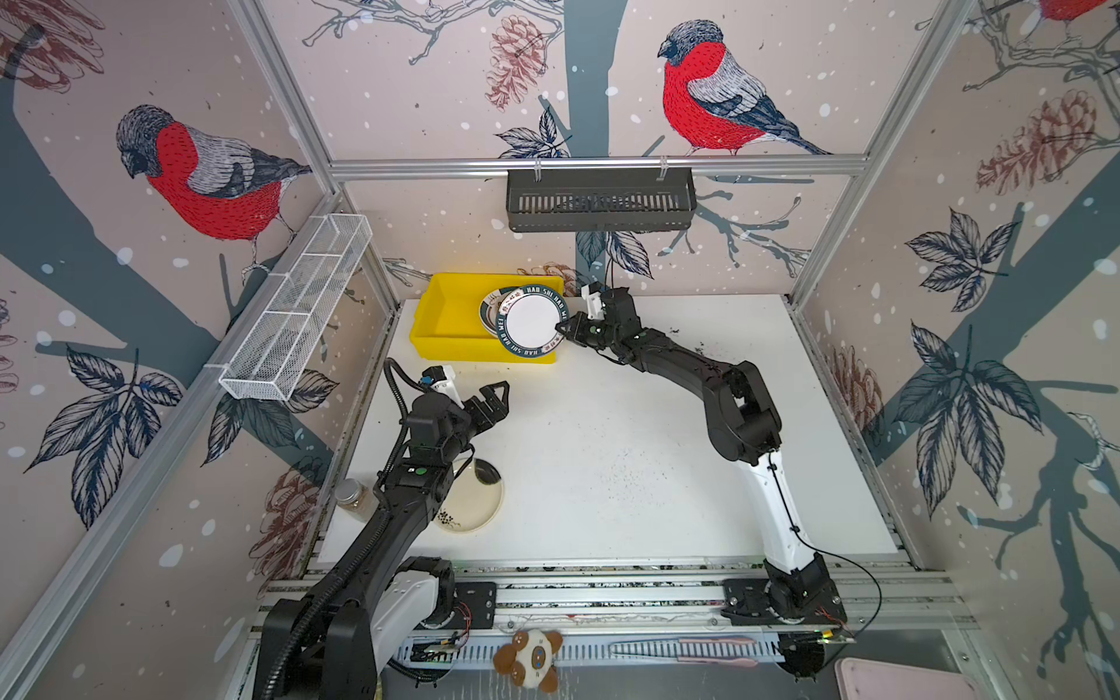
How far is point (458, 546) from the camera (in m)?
0.823
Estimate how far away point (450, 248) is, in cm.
115.9
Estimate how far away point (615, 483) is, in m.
0.895
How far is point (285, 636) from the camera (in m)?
0.398
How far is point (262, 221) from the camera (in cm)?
79.4
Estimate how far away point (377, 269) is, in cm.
117.4
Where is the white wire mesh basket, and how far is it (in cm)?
(269, 361), 71.7 cm
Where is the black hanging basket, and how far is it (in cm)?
(538, 199), 97.2 cm
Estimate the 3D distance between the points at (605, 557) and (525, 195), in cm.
78.4
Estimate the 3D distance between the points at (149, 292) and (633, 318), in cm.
75.2
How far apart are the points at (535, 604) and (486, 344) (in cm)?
57.4
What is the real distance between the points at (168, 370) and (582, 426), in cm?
72.3
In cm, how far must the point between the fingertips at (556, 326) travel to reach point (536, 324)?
5.5
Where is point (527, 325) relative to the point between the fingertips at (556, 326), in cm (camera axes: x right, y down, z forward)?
-7.2, -0.5, 2.4
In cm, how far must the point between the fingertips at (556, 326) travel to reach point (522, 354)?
10.3
